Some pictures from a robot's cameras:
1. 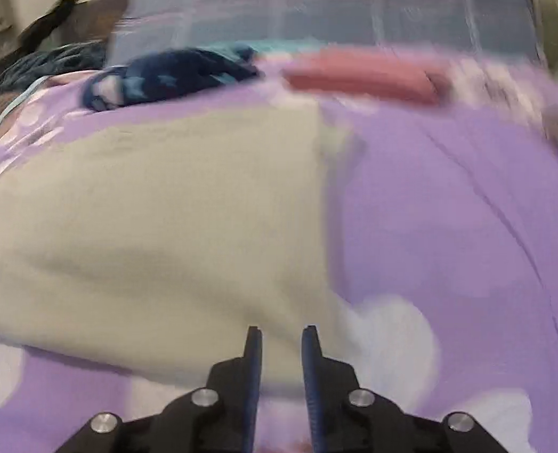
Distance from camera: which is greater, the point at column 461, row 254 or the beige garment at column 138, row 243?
The farther one is the beige garment at column 138, row 243.
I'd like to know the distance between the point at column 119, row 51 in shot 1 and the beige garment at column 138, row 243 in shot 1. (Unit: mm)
About 1043 millimeters, straight-line.
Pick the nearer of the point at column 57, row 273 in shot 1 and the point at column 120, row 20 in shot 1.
I'd say the point at column 57, row 273 in shot 1.
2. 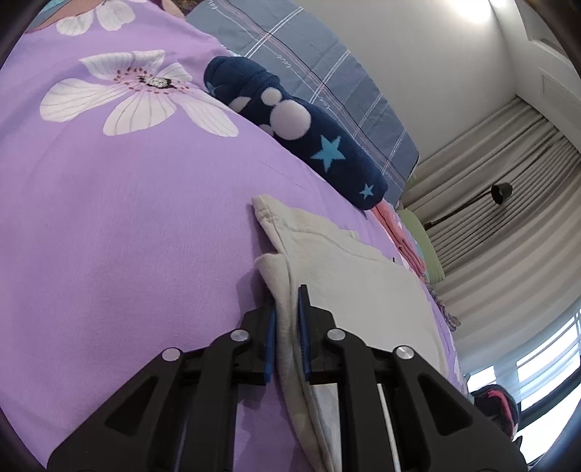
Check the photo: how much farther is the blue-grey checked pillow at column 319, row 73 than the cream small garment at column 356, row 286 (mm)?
It's 560 millimeters farther away.
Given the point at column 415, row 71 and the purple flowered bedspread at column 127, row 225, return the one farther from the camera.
The point at column 415, row 71 is deeper.
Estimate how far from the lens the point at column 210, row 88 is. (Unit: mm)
279 millimeters from the camera.
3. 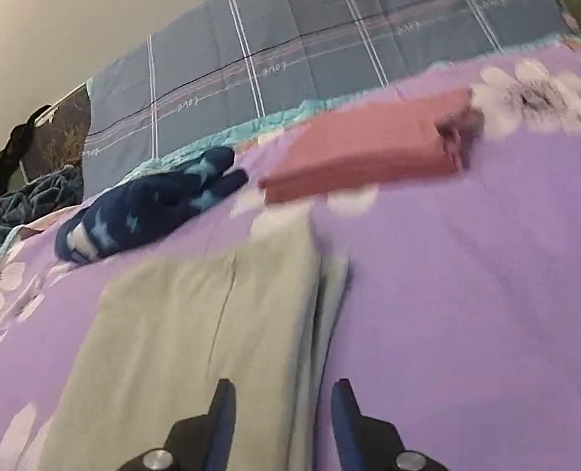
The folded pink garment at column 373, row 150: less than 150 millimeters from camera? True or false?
False
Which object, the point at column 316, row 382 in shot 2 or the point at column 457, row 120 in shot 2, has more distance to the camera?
The point at column 457, row 120 in shot 2 sits farther back.
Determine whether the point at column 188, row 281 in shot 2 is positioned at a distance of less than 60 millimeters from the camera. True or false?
False
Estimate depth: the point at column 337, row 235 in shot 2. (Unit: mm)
Maybe 209 millimeters.
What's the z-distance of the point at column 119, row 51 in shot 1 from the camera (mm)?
About 927 millimeters from the camera.
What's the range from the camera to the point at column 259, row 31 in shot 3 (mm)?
I'd say 963 millimeters.
